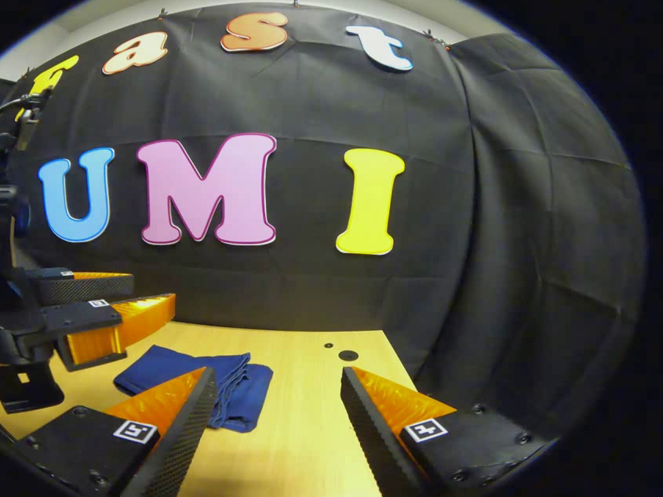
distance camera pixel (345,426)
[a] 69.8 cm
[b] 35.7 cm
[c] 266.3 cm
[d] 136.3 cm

b

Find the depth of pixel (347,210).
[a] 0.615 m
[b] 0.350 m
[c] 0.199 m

a

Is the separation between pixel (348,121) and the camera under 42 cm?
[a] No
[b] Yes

a

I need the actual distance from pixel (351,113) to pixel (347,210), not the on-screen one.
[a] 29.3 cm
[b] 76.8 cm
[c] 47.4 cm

a

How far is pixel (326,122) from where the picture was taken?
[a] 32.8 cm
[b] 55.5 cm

b

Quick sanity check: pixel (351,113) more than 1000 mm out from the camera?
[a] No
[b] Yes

a

